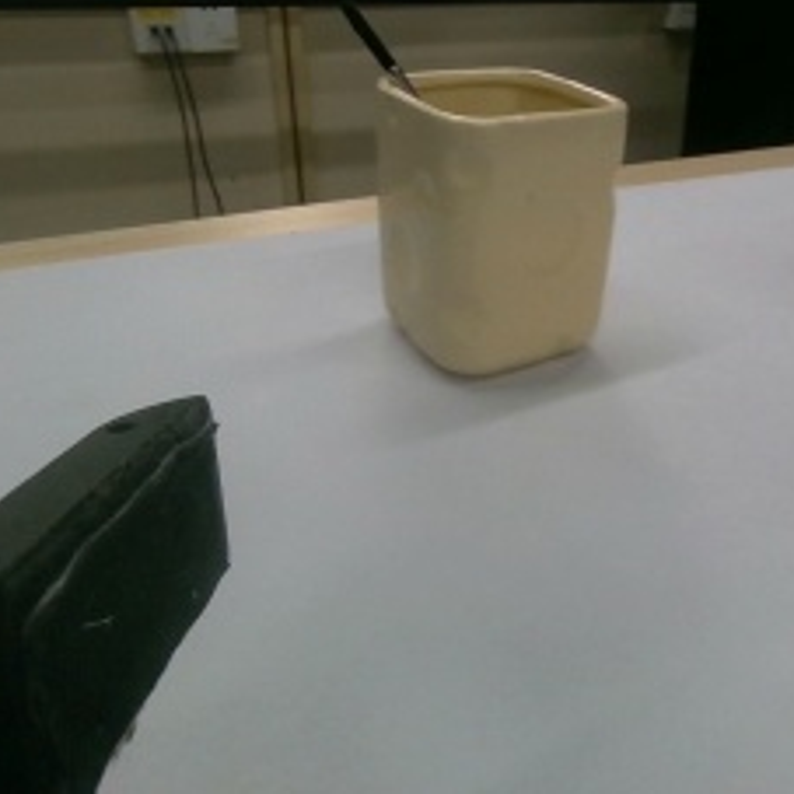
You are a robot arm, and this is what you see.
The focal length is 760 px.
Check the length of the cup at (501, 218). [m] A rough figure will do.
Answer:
about 0.13 metres
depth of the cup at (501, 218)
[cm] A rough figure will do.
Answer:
about 28 centimetres
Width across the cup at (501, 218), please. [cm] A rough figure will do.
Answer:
about 9 centimetres
